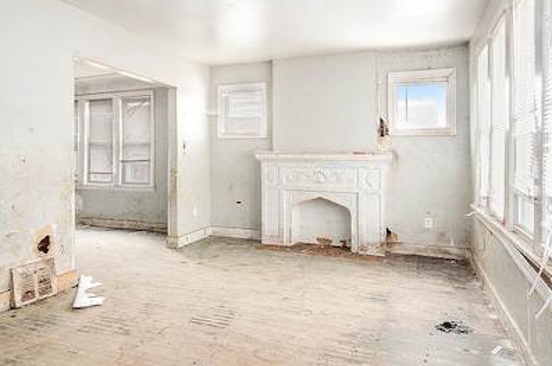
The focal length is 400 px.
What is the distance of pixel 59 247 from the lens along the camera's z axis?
11.7 ft

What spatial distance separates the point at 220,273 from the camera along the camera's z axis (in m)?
4.38

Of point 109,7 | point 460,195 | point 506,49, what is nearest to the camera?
point 506,49

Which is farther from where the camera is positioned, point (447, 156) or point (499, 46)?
point (447, 156)

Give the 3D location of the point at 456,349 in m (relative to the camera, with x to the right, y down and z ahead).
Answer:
(1.15, 1.08, 2.77)

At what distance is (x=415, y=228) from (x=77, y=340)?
4.35 meters

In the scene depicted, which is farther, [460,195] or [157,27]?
[460,195]

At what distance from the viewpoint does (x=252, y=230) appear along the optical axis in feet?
20.4

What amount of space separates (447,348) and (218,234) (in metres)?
4.15

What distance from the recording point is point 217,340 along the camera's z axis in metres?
2.75

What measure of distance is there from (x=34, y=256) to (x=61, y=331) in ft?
2.99

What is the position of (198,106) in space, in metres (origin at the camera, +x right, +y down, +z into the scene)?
(-1.21, -1.16, 6.00)

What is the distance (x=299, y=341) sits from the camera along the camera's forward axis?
2.79 metres

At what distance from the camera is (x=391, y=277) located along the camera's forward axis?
14.6 ft

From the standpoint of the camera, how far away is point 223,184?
634 centimetres

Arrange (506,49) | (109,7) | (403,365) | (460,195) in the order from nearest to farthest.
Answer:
(403,365) → (506,49) → (109,7) → (460,195)

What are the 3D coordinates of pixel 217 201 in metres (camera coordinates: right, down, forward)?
(-0.96, 0.29, 6.39)

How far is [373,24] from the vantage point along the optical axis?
14.5 ft

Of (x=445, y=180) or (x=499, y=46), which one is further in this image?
(x=445, y=180)

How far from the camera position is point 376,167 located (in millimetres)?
5365

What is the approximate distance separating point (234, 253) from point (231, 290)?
4.74 feet

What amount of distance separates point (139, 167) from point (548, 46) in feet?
20.7

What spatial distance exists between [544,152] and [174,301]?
2847mm
